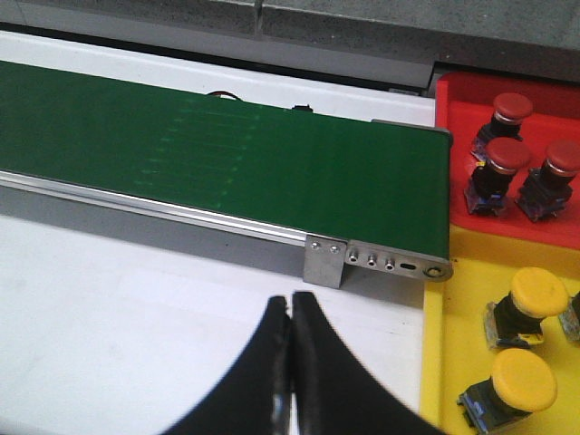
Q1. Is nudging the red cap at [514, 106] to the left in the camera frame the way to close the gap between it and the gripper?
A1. yes

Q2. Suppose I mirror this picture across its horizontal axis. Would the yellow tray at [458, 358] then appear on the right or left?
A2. right

